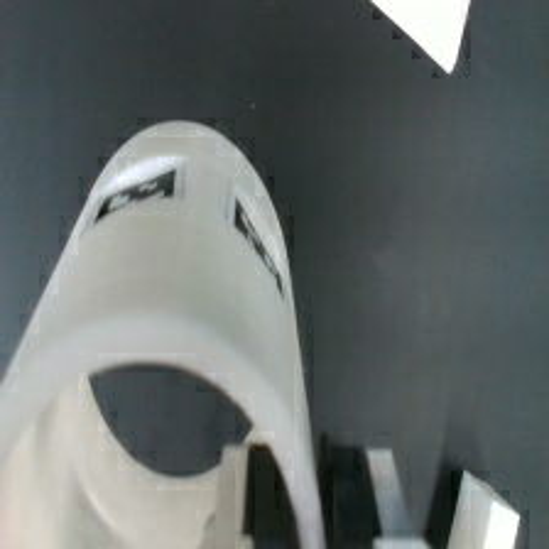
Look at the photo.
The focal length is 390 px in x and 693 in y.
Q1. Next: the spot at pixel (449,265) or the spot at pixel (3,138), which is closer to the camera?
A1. spot at pixel (3,138)

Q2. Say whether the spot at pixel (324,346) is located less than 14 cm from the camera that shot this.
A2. no

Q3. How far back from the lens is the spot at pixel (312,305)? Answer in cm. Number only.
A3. 24.9

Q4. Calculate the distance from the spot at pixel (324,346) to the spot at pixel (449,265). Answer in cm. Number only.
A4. 9.2

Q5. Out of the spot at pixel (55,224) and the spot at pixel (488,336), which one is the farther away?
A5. spot at pixel (488,336)

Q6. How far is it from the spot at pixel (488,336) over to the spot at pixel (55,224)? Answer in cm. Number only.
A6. 28.2

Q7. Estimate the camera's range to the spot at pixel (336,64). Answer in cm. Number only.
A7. 24.5

